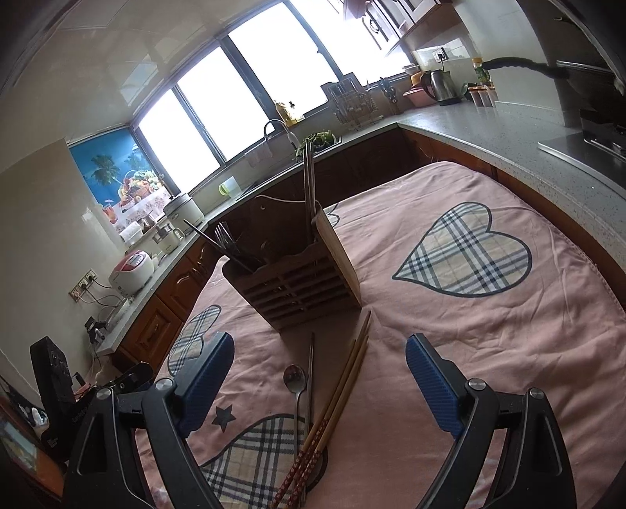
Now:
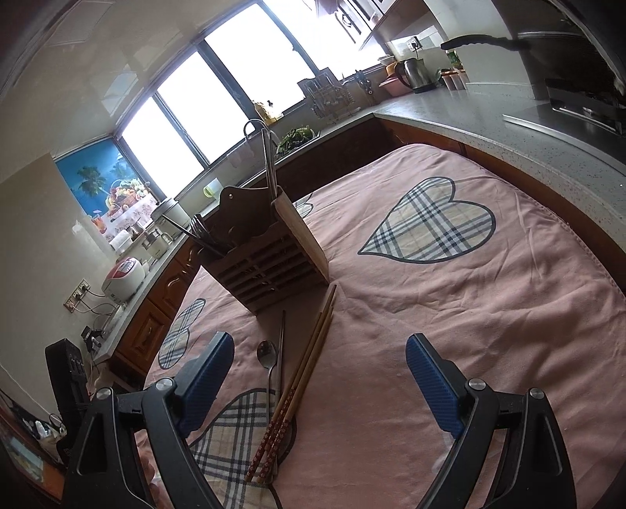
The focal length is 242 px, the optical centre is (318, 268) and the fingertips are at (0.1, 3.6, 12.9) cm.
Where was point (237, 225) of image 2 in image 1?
[269, 240]
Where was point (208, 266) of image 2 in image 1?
[234, 280]
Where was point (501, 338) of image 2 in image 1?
[534, 380]
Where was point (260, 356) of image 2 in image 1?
[288, 381]
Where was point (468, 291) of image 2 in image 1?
[505, 331]
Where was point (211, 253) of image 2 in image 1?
[238, 266]
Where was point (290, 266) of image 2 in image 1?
[324, 288]
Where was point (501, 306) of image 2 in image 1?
[536, 349]
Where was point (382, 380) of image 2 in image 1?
[420, 417]
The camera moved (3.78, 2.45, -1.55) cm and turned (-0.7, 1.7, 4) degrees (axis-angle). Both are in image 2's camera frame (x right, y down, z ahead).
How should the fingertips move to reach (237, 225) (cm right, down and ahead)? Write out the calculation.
Same point in image 1: (269, 240)
Lens distortion: too large to triangulate
Depth ≈ 31.0 cm
Right of the camera ≈ -10.9 cm
Down from the camera ≈ -5.8 cm
From the fingertips = (right, down, depth) - fingertips = (-10.9, -5.8, 31.0) - (0.1, 3.6, 12.9) = (-11.0, -9.4, 18.1) cm
Between the fingers? no
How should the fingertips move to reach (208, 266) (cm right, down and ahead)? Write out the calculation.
Same point in image 1: (234, 280)
Lens distortion: too large to triangulate
Depth ≈ 32.3 cm
Right of the camera ≈ -15.8 cm
Down from the camera ≈ -0.4 cm
From the fingertips = (right, down, depth) - fingertips = (-15.8, -0.4, 32.3) - (0.1, 3.6, 12.9) = (-15.9, -4.0, 19.4) cm
Between the fingers? no
